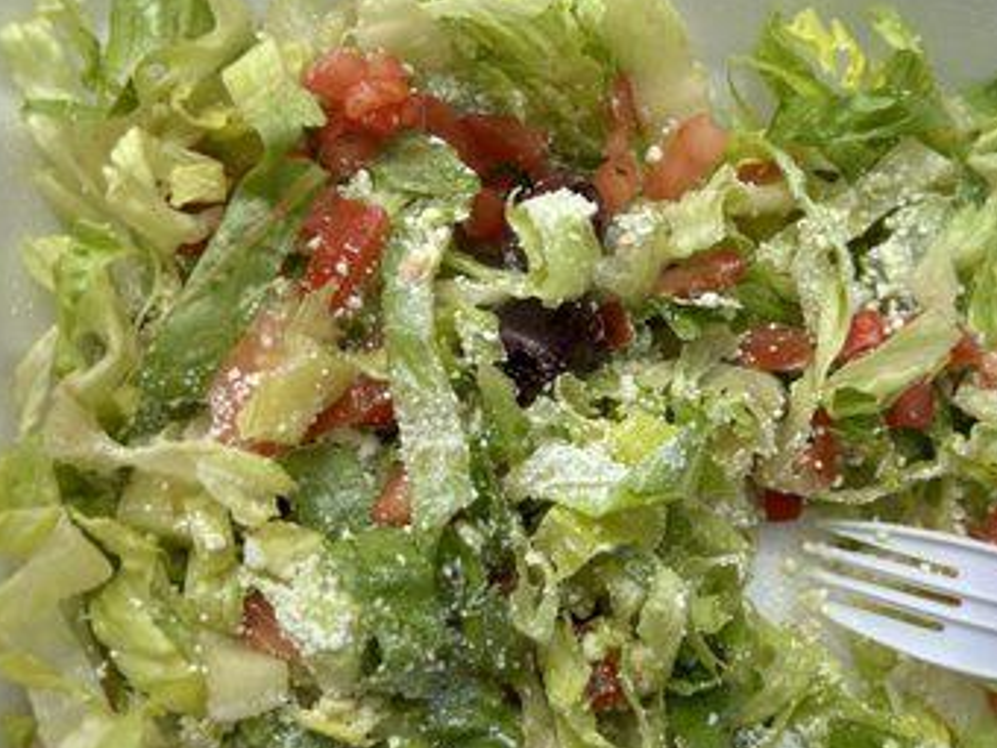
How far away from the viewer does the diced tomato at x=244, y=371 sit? 46 cm
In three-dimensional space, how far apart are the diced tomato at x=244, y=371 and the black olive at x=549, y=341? 5 cm
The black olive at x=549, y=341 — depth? 48 cm
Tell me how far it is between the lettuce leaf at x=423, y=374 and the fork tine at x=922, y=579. 10 cm
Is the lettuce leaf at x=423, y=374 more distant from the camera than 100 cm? no
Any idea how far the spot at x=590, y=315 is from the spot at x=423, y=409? 4 cm
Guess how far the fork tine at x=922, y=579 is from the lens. 49 cm
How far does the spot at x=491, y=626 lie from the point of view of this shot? 47 cm
